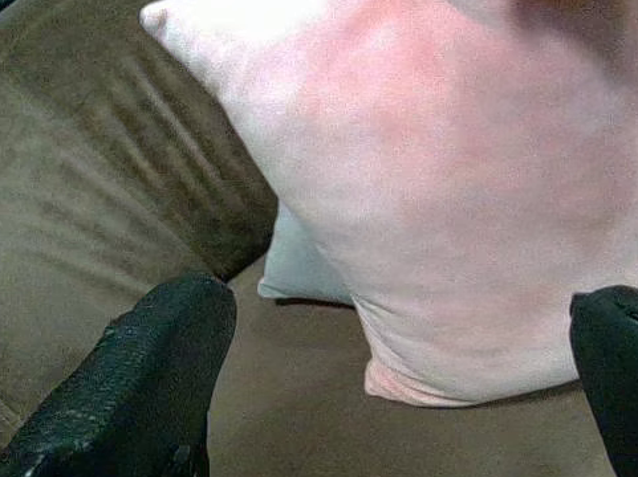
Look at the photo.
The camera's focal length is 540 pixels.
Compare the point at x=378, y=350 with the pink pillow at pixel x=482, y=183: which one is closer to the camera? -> The pink pillow at pixel x=482, y=183
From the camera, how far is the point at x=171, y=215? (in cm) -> Approx. 64.9 centimeters
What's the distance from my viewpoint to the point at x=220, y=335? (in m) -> Approx. 0.098 meters
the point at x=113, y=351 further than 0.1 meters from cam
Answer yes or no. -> No
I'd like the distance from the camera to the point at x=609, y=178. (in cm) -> Approx. 33.1 centimeters
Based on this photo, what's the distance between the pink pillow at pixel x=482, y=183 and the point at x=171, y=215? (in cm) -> Approx. 41.8 centimeters
